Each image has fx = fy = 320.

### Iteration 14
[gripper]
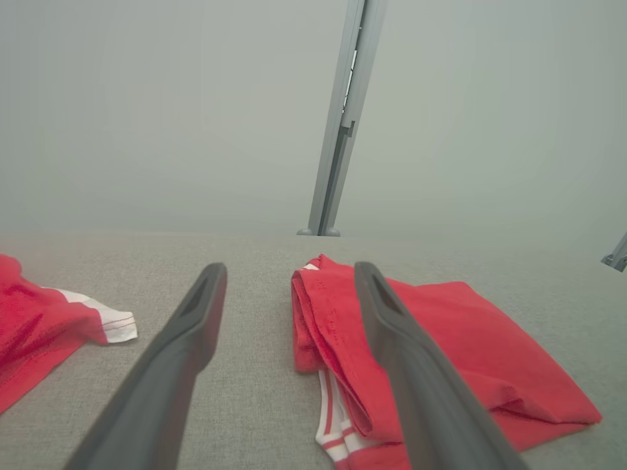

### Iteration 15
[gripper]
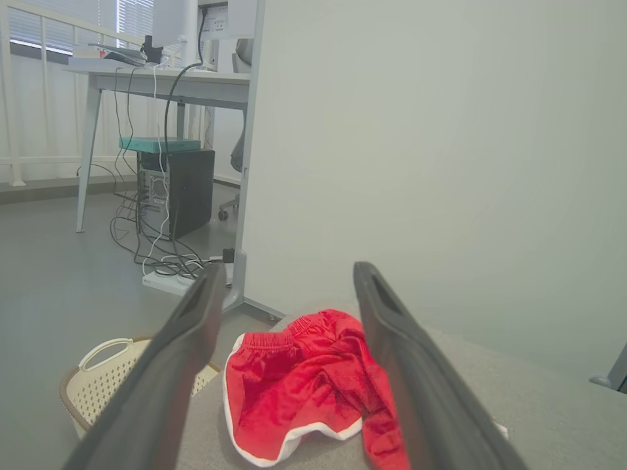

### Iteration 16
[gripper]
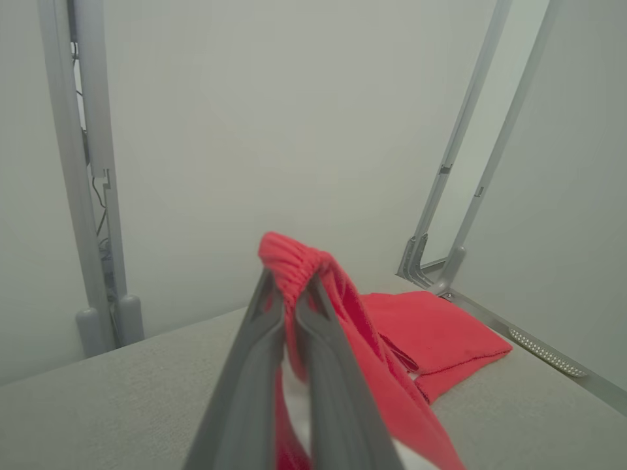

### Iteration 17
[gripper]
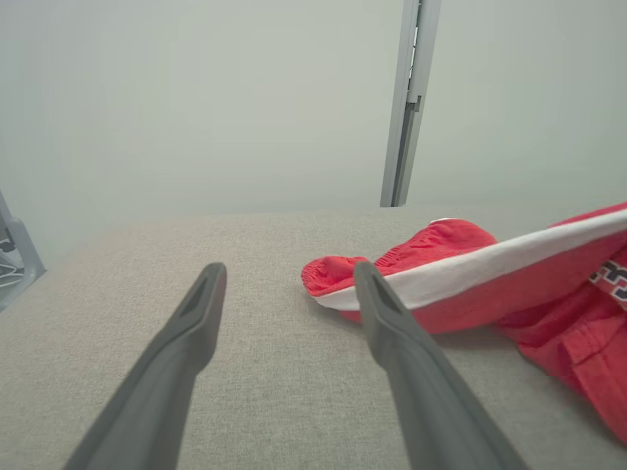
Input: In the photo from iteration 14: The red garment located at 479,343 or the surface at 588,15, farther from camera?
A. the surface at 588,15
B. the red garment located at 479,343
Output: A
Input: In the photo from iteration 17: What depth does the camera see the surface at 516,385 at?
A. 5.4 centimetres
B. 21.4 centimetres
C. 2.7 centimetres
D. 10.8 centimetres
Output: B
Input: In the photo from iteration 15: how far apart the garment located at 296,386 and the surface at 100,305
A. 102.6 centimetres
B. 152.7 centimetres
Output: A
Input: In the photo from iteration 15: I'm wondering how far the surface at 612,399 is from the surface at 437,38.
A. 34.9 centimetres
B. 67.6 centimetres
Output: B
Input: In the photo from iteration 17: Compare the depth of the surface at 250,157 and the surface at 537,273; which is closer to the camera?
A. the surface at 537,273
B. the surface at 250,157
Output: A
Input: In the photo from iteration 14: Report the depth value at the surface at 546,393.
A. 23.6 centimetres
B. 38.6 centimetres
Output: A
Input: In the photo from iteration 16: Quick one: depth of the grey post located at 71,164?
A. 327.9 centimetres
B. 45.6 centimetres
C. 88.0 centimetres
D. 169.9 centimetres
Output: B
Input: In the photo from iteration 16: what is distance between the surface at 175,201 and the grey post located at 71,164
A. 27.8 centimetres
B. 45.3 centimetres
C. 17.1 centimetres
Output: C
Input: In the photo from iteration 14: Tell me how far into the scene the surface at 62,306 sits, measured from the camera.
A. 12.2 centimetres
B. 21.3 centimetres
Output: B
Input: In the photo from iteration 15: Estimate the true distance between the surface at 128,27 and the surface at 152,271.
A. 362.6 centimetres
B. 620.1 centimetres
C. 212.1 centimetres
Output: C
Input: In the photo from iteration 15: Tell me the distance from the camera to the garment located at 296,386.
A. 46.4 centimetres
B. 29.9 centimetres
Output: B
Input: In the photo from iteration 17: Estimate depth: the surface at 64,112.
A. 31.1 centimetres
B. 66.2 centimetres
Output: B
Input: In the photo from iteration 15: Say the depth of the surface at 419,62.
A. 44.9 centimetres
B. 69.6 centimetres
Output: B
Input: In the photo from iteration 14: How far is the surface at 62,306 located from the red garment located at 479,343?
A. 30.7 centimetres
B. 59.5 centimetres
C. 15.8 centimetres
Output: A
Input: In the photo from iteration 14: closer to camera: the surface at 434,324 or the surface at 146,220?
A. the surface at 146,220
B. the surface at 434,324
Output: B
